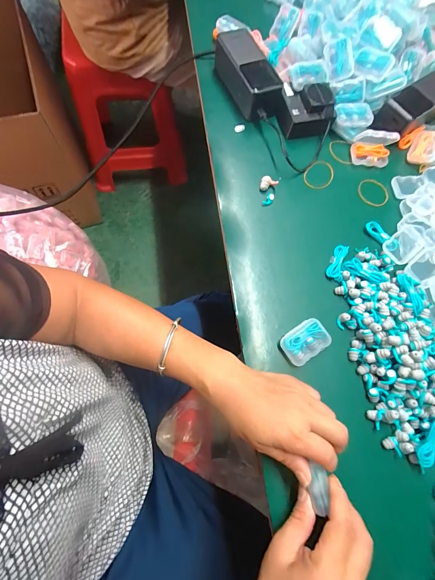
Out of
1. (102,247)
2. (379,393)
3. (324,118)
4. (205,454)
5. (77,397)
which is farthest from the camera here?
(102,247)

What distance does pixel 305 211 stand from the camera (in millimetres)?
389

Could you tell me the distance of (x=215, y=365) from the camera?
0.283 metres

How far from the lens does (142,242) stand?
112.0 cm

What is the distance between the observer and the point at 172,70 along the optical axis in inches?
27.59

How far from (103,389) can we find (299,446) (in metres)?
0.217

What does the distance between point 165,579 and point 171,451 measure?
0.503 feet

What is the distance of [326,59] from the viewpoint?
0.388 meters

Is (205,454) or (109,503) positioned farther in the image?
(205,454)

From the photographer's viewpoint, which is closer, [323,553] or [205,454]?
[323,553]

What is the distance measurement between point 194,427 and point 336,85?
0.608 m

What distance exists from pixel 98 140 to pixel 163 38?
1.753 ft

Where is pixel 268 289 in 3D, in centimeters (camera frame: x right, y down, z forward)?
(6.4, -0.1, 34.9)

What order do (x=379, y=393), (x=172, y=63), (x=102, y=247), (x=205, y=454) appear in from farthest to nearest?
1. (x=102, y=247)
2. (x=172, y=63)
3. (x=205, y=454)
4. (x=379, y=393)

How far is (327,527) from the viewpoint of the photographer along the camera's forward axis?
23.4 cm

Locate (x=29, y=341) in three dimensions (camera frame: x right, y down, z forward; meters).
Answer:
(-0.167, 0.045, 0.248)

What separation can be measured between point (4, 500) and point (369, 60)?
2.071 feet

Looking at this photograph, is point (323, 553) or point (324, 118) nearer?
point (323, 553)

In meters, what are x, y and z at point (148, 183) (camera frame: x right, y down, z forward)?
(-0.293, -0.455, 1.172)

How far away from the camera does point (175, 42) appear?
67.9 cm

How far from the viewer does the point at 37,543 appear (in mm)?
216

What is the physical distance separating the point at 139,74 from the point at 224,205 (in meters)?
0.645

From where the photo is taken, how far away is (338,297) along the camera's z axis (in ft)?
1.147
